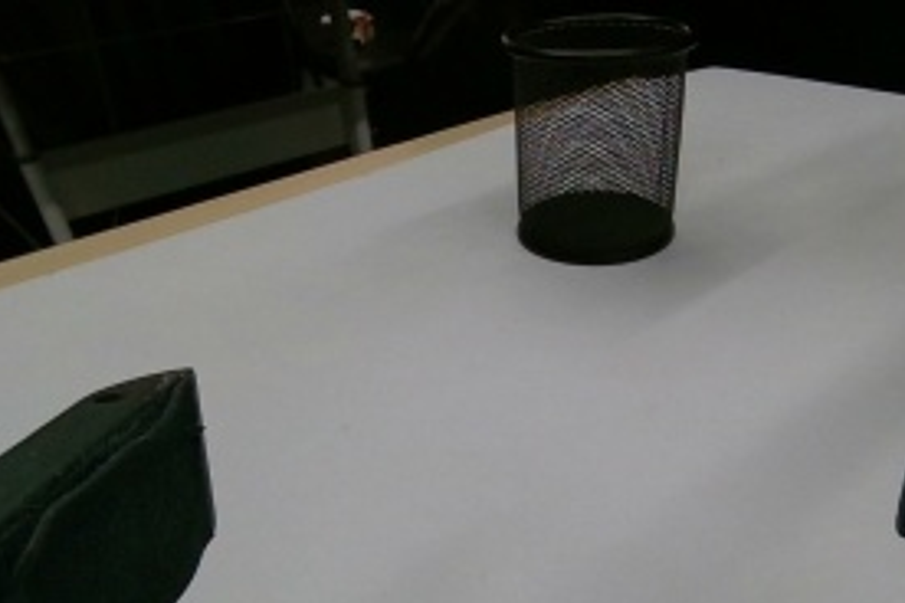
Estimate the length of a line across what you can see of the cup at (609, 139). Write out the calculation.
Physical size ≈ 7.8 cm
Endpoints: (516, 139), (680, 139)
Size in the image = 680 − 516 = 164 px
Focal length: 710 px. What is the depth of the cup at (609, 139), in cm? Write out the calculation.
Distance = focal length × physical size ÷ size in the image = 710 × 7.8 ÷ 164 = 33.8 cm
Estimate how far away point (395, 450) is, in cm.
25.3
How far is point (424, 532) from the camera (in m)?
0.221
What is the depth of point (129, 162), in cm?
155.8
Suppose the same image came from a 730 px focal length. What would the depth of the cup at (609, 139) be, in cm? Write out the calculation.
Distance = focal length × physical size ÷ size in the image = 730 × 7.8 ÷ 164 = 34.7 cm
